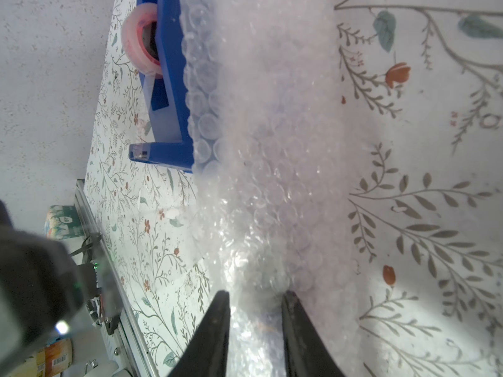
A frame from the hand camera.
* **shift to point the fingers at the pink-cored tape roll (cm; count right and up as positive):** -8, +12
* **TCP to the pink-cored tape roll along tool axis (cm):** 13
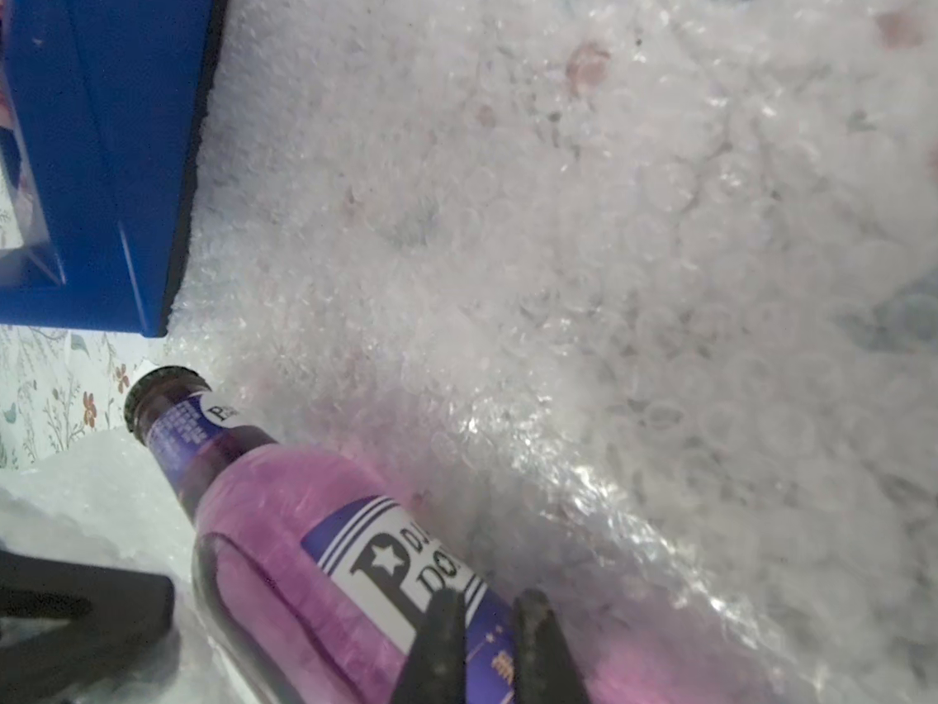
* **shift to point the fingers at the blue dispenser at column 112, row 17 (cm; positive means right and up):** -14, +9
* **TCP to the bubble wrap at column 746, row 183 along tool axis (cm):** 5
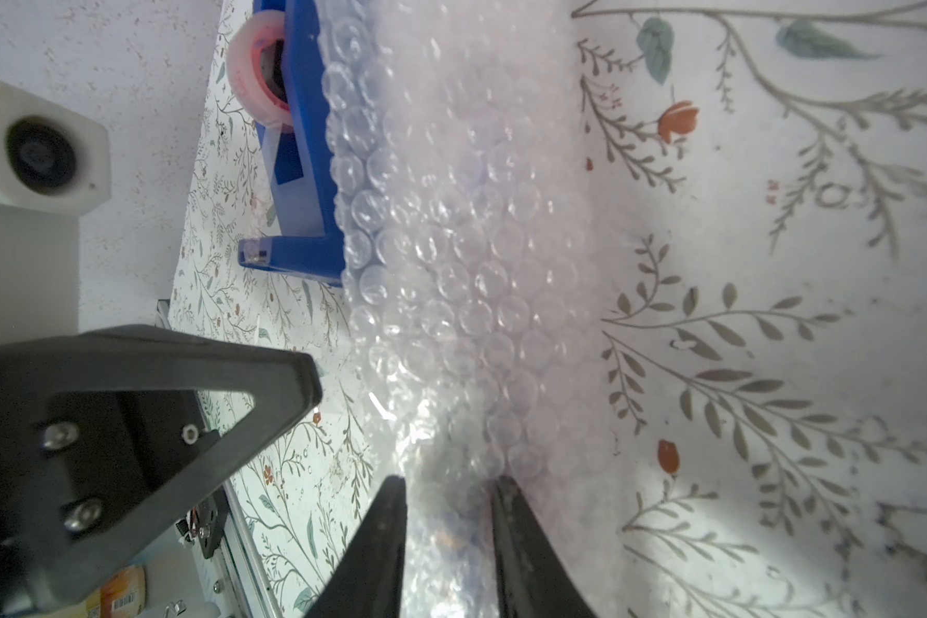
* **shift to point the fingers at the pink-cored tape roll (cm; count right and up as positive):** -9, +12
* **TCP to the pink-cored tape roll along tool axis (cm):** 13
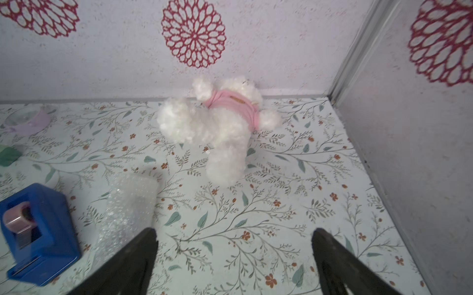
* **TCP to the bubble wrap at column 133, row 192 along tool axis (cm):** 19
